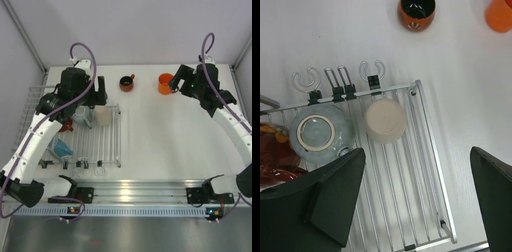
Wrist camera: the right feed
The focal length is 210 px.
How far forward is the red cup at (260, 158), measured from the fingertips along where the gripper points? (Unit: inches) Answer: 2.7 inches
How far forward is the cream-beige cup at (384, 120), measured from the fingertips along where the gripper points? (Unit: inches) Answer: 4.4 inches
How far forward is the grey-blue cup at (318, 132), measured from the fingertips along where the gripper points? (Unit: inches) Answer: 4.0 inches
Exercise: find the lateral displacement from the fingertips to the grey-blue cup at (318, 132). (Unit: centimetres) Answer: 14.2 centimetres left
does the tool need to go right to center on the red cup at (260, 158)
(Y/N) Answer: N
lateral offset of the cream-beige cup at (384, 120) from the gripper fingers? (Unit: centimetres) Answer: 4.6 centimetres left
